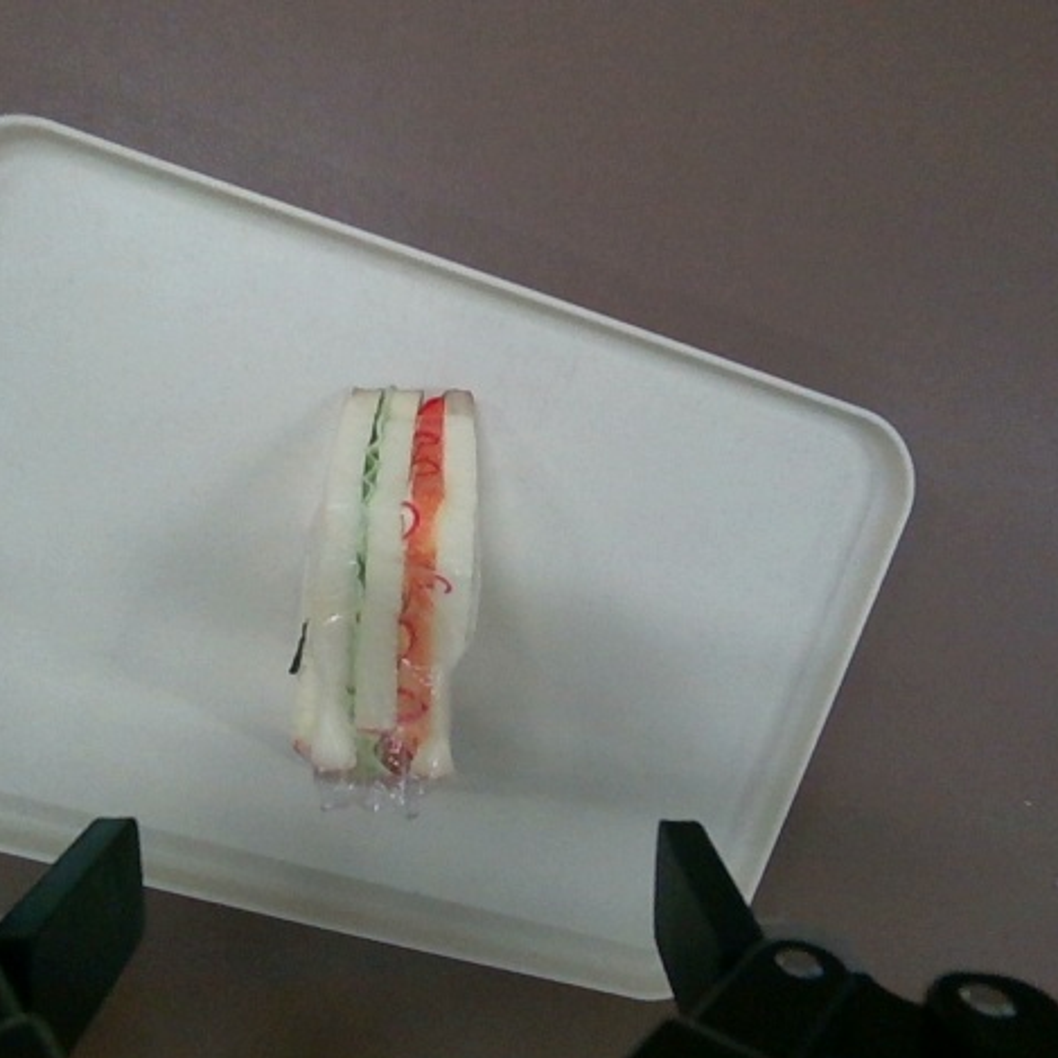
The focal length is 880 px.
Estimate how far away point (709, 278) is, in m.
0.330
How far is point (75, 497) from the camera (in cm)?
32.4
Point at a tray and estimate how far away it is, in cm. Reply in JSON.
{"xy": [82, 452], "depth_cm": 32.2}
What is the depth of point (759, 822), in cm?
37.3
